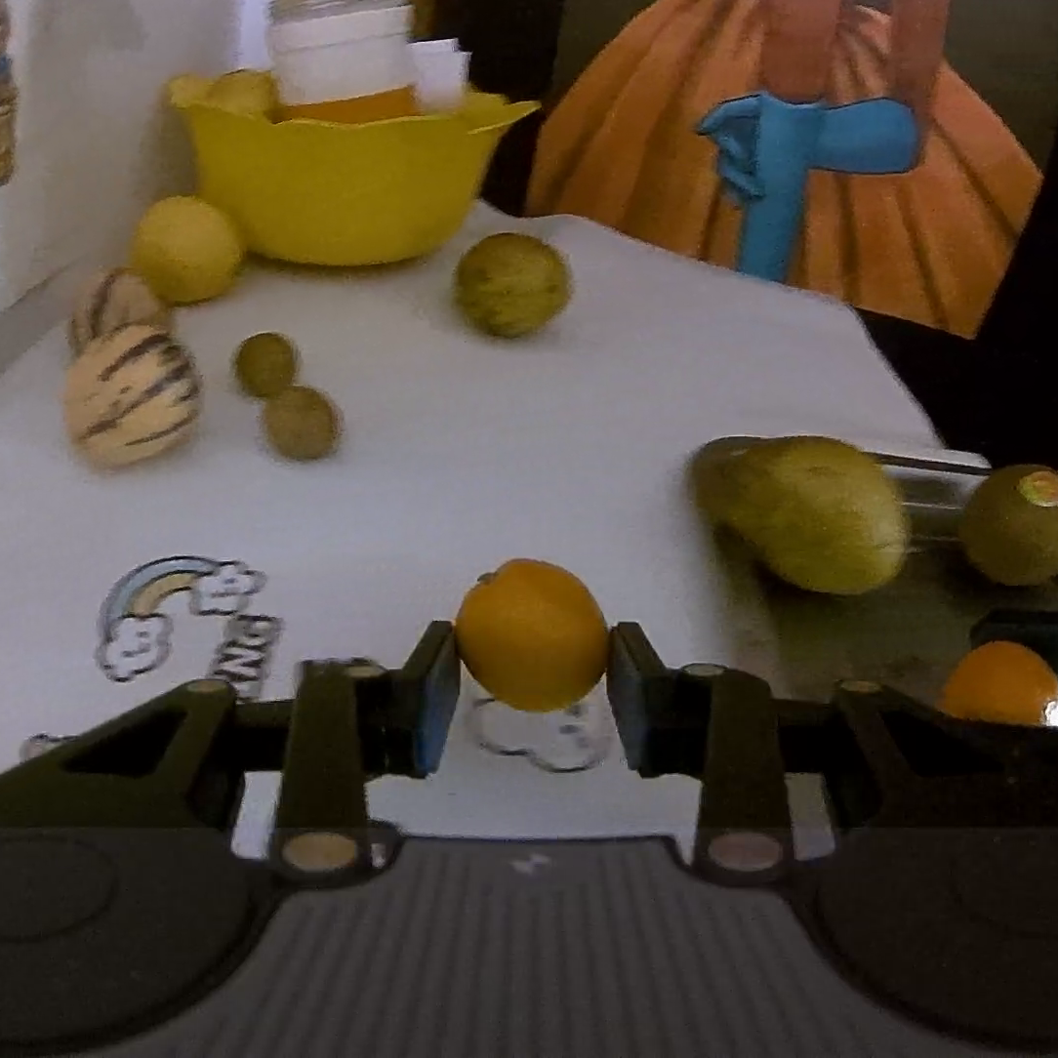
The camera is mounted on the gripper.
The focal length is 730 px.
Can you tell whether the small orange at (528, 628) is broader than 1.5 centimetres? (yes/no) yes
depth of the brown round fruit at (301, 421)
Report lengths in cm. around 25.3 centimetres
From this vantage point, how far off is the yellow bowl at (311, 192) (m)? around 0.339 metres
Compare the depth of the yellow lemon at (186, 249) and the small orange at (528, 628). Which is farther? the yellow lemon
